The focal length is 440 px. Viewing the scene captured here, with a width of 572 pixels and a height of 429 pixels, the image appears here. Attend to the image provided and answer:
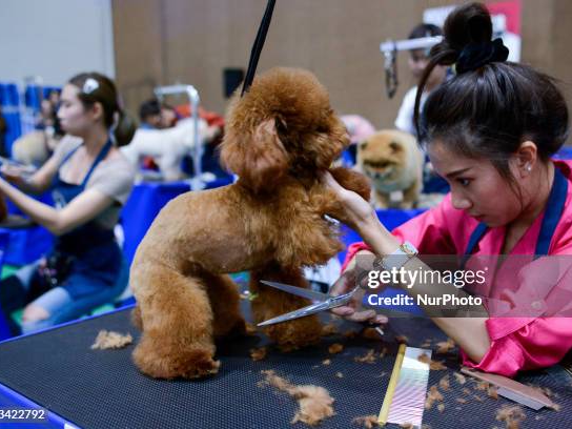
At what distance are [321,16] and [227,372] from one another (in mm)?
2236

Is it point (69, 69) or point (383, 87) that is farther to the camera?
point (383, 87)

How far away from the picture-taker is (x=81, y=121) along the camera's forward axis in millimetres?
1494

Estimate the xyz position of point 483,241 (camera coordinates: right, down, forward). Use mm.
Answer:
(395, 54, 881)

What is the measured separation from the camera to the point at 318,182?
0.70 meters

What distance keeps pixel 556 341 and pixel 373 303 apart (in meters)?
0.32

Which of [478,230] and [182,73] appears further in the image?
[182,73]

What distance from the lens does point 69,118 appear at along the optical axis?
4.85 feet

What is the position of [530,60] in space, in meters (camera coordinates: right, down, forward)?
(1.34, -0.84, 2.40)

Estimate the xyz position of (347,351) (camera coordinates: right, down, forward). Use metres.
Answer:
(0.11, 0.25, 0.82)

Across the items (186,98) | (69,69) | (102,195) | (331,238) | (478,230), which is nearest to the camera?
(331,238)

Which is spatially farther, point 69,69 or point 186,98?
point 186,98

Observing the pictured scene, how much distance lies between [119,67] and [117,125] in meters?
0.57

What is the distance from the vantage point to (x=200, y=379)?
0.71m

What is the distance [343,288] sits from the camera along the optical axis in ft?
2.74

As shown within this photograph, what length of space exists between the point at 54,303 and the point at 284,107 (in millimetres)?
1089

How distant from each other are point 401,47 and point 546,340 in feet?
4.82

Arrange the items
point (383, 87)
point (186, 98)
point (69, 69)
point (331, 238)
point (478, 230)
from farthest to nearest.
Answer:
point (186, 98), point (383, 87), point (69, 69), point (478, 230), point (331, 238)

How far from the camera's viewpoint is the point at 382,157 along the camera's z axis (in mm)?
1754

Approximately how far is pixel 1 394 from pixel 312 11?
6.96ft

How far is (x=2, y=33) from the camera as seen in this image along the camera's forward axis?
1464 mm

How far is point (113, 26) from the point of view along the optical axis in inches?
47.7

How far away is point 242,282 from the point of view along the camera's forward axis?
1.18 meters
